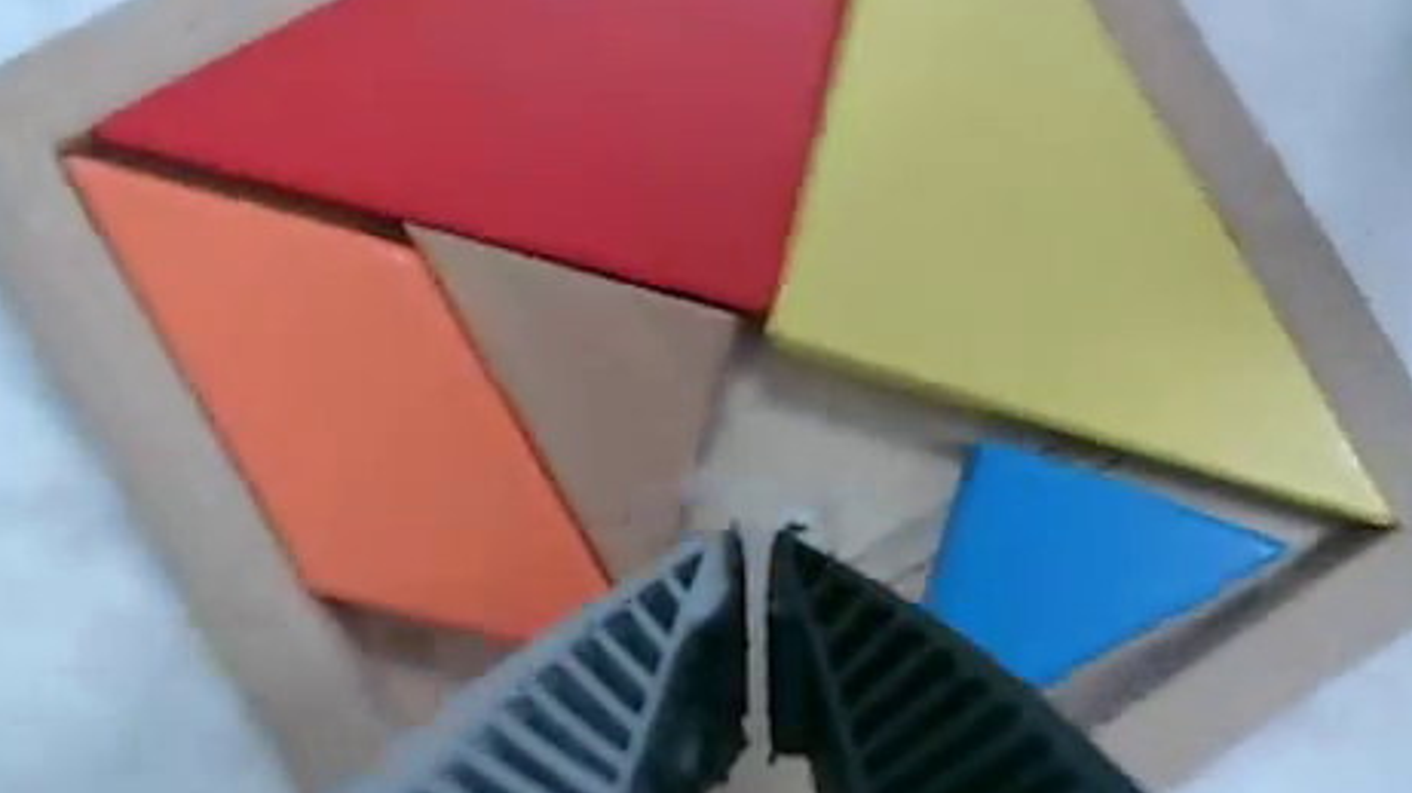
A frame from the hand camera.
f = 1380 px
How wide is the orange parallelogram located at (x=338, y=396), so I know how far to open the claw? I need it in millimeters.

26 mm

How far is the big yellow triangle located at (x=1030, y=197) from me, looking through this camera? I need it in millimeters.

146 mm

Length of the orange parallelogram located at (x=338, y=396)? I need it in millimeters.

51 mm

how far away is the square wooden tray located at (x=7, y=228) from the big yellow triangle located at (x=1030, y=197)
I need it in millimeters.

103 mm

